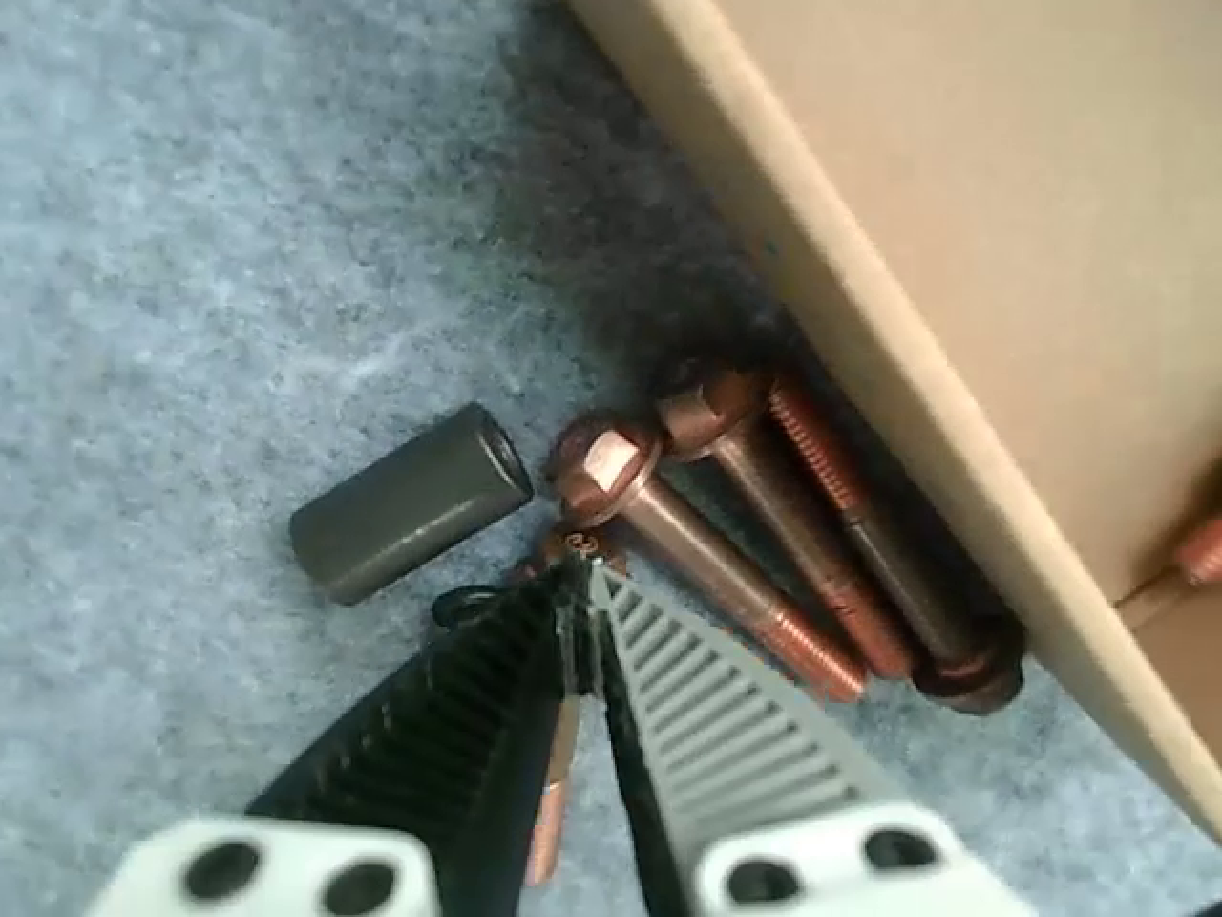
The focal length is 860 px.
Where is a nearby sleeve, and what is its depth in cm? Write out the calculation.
Position in the image: (411, 501)
Opposite edges: (379, 459), (436, 557)
Apparent span = √((436 - 379)² + (557 - 459)²) = 113 px
True span ≈ 1.7 cm
Distance = focal length · true span / apparent span = 860 · 1.7 / 113 = 12.9 cm
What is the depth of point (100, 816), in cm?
15.7
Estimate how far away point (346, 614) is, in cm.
15.0
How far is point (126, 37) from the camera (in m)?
0.118
